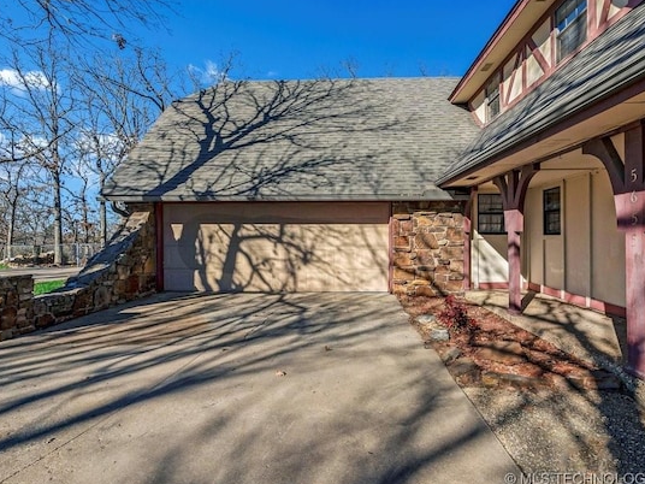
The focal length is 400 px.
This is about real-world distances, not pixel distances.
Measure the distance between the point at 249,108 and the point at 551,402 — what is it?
11.2 meters

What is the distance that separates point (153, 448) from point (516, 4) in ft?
28.6

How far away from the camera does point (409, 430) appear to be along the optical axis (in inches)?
118

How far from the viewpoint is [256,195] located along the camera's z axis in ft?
29.7

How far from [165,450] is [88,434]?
0.73 meters

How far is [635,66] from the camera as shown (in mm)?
2773

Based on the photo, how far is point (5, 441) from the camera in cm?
306

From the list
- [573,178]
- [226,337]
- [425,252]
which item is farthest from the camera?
[425,252]

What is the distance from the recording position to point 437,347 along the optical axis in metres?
5.02

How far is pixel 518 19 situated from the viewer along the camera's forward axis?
24.3 feet

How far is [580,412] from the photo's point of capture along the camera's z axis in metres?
3.15

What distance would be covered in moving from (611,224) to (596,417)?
452 centimetres

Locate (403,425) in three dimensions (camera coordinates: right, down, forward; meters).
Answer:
(0.63, 1.41, 3.08)

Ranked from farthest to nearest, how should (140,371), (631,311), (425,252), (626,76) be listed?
(425,252), (140,371), (631,311), (626,76)

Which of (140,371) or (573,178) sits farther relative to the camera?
(573,178)

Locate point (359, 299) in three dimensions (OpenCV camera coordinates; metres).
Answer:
(0.81, 1.23, 8.68)

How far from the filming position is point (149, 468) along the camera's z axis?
262 cm

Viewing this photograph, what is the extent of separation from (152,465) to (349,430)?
1.35 metres

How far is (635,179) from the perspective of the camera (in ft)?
11.9

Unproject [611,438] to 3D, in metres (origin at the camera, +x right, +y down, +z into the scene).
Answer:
(2.03, 1.38, 2.75)

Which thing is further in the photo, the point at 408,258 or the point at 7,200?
the point at 7,200

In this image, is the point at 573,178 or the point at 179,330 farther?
the point at 573,178

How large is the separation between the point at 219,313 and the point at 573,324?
585 cm
